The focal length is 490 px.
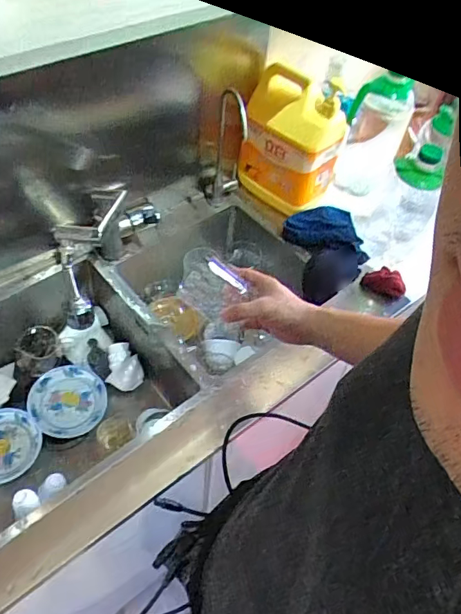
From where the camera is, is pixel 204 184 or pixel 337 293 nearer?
pixel 337 293

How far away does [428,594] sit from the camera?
0.202 metres

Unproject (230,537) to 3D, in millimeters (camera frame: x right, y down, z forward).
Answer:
(0, 211, 446)

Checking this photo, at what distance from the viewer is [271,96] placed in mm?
1030

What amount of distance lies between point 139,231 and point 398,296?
1.815 ft

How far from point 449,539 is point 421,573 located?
0.020 m

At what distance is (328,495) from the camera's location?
303 millimetres

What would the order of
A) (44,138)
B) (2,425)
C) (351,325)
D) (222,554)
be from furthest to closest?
(44,138) > (2,425) > (351,325) > (222,554)

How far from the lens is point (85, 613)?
1.054 metres

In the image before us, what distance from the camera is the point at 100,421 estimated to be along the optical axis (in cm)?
99.8

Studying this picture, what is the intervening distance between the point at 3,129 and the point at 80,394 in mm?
588

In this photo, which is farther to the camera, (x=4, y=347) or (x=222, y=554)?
(x=4, y=347)

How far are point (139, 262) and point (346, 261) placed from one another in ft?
1.467

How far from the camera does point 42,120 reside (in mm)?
1106

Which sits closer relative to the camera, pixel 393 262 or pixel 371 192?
pixel 393 262

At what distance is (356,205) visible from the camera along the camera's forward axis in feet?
4.024

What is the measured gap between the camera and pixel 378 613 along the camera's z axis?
219 millimetres

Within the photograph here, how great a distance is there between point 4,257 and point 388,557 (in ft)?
4.916

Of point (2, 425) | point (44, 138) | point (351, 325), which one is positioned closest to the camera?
point (351, 325)

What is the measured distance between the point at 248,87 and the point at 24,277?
0.639 metres

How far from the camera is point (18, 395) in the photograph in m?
1.025

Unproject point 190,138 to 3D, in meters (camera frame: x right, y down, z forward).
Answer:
(-0.089, -0.381, 1.097)

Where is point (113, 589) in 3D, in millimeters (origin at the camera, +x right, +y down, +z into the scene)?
(-254, 615, 1060)
